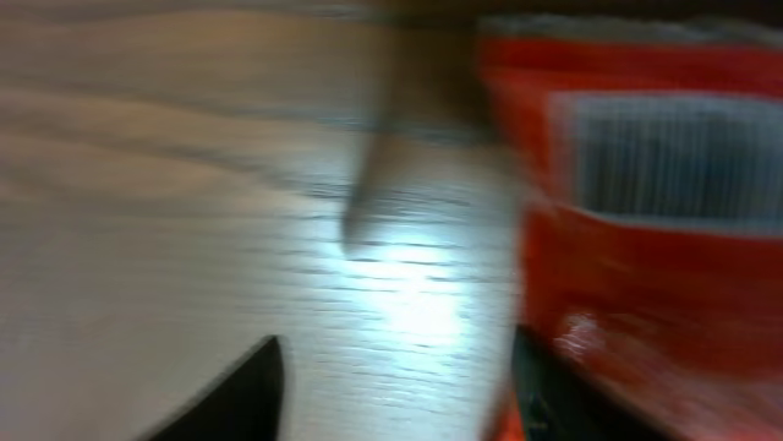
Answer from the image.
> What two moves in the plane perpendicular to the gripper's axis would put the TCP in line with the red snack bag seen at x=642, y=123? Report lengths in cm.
5.6 cm right, then 5.4 cm up.
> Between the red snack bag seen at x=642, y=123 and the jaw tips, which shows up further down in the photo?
The jaw tips.
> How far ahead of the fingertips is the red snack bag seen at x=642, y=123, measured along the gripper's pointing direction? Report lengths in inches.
About 0.6 in.
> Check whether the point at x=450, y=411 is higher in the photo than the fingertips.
No.
